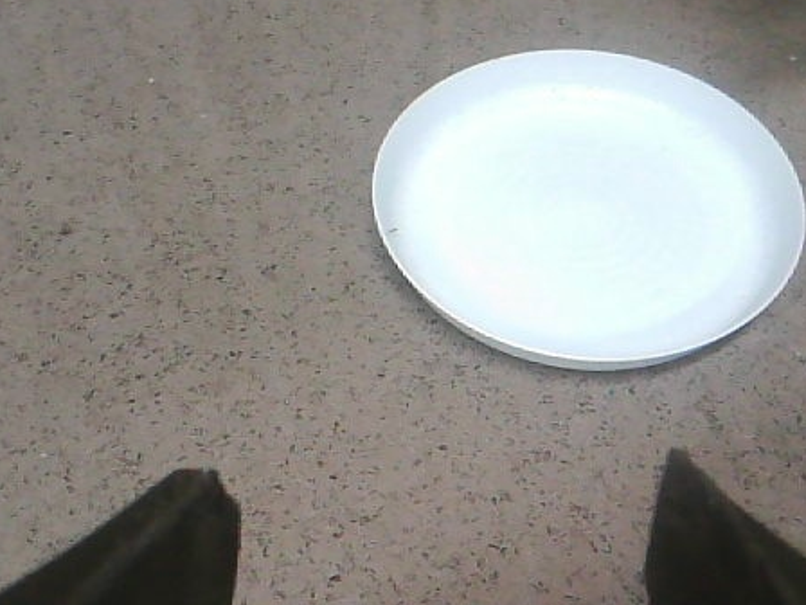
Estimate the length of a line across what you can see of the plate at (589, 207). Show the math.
True size ≈ 18.1 cm
Opposite edges: (375, 209), (805, 209)
Size in the image = 805 - 375 = 430 px
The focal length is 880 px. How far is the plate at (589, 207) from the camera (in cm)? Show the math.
Depth = focal length × true size / size in the image = 880 × 18.1 / 430 = 37.0 cm
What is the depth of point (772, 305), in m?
0.366
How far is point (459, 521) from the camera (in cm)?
30.9
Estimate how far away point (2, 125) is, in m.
0.425
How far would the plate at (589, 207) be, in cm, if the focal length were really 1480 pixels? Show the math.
Depth = focal length × true size / size in the image = 1480 × 18.1 / 430 = 62.3 cm
